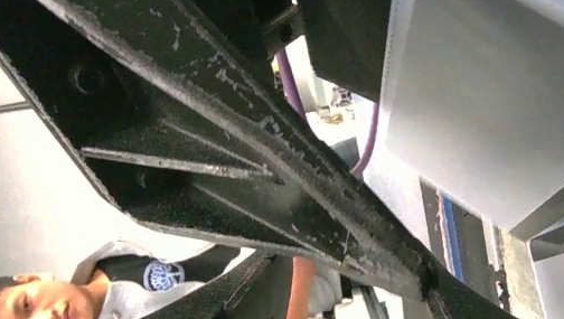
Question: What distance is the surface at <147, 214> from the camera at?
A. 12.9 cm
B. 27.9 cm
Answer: A. 12.9 cm

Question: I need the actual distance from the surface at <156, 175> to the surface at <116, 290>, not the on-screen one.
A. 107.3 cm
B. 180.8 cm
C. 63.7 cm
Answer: A. 107.3 cm

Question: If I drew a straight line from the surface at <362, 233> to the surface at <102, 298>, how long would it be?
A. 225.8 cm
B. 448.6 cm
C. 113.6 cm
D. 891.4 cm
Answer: C. 113.6 cm

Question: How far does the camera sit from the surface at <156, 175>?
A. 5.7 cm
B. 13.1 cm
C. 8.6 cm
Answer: B. 13.1 cm

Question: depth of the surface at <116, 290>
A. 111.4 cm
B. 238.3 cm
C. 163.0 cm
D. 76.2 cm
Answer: A. 111.4 cm

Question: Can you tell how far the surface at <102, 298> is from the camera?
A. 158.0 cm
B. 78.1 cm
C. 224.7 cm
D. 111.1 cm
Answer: D. 111.1 cm

